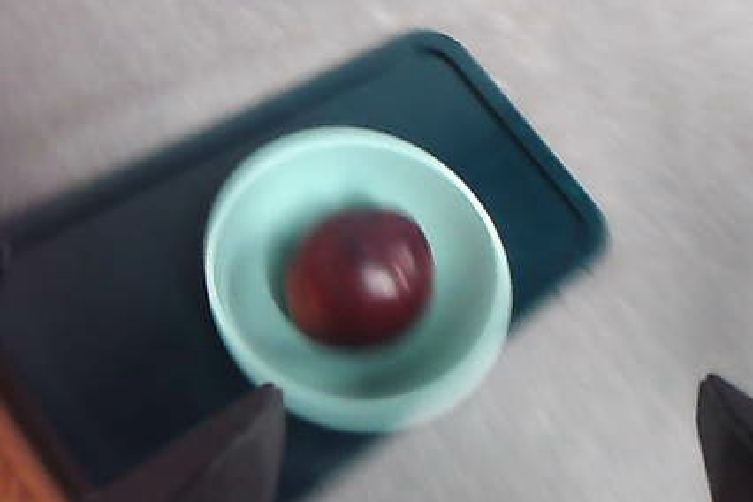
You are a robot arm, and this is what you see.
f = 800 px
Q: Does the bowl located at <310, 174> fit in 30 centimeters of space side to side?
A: Yes
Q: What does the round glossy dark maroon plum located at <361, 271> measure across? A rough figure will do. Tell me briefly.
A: About 6 centimeters across.
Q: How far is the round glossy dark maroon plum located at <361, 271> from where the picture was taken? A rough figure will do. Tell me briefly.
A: Looks like 33 centimeters.
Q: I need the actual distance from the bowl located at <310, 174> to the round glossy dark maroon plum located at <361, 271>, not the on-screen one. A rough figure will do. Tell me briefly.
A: 5 centimeters
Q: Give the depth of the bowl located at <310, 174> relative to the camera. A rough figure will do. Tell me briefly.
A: It's about 35 centimeters away.
